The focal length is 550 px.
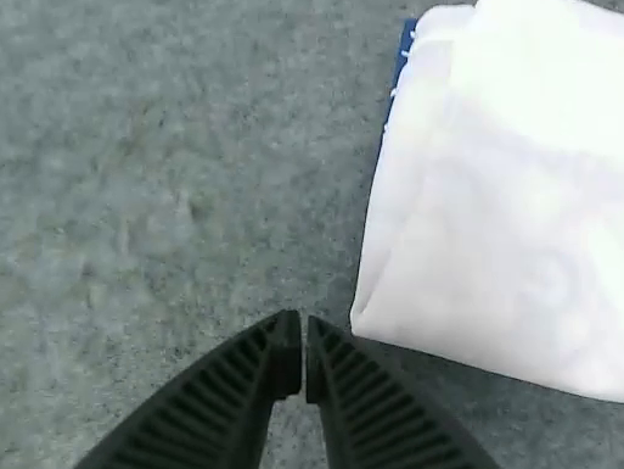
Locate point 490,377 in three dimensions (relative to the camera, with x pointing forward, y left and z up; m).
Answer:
(0.211, -0.070, -0.055)

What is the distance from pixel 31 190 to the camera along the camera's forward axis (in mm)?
256

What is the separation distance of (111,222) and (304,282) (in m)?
0.090

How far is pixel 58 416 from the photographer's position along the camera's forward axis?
0.697ft

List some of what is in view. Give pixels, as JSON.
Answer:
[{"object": "folded white shirt", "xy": [557, 210]}]

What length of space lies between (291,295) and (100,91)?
14.4cm

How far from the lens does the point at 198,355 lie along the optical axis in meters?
0.220

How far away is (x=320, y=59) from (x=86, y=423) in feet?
0.640

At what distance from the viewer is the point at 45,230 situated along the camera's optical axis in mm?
246

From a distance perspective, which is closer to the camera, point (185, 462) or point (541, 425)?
point (185, 462)

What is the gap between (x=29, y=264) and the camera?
0.240 m

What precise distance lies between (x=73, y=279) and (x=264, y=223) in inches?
3.26

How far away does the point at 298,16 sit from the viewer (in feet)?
0.956

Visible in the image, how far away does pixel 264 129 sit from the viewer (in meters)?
0.263

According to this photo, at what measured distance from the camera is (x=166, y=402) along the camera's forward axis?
3.90 inches

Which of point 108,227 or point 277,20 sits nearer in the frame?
point 108,227

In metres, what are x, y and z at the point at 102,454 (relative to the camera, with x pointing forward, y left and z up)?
(0.086, 0.032, -0.034)
